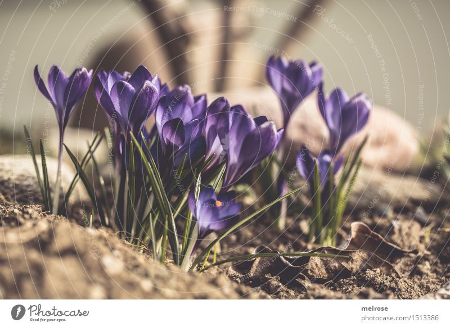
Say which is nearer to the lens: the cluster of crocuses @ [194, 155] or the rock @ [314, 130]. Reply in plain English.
Comparing the cluster of crocuses @ [194, 155] with the rock @ [314, 130], the nearer to the camera is the cluster of crocuses.
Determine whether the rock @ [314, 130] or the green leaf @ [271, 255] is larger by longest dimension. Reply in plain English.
Comparing the real dimensions of the rock @ [314, 130] and the green leaf @ [271, 255], the bigger is the rock.
